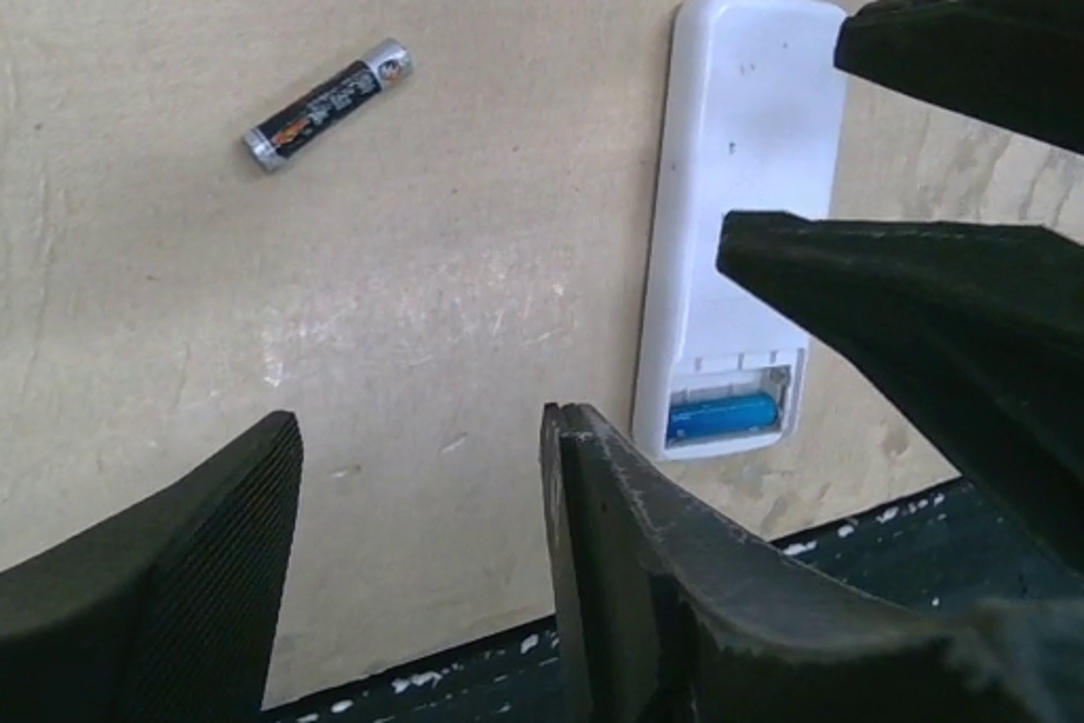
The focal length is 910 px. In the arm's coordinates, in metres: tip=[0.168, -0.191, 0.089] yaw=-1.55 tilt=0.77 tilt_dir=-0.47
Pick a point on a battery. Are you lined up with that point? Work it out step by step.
Battery: pixel (378, 72)
Where the gripper would land if lowered vertically: (307, 311)
Error right in the image ≈ 0.015 m
Error up in the image ≈ 0.058 m
Image right, in the arm's axes = (cos(yaw), sin(yaw)) = (cos(-1.55), sin(-1.55)) = (0.021, -1.000)
Image up, in the arm's axes = (-sin(yaw), cos(yaw)) = (1.000, 0.021)
Move = error right × image right + error up × image up = 0.015 × (0.021, -1.000) + 0.058 × (1.000, 0.021) = (0.058, -0.014) m
Goal = tip + move = (0.168, -0.191) + (0.058, -0.014) = (0.226, -0.205) m
Length of the move = √(0.058² + (-0.014)²) = 0.060 m
Lined up (within 0.02 m)? 0.060 ≥ 0.02, so no
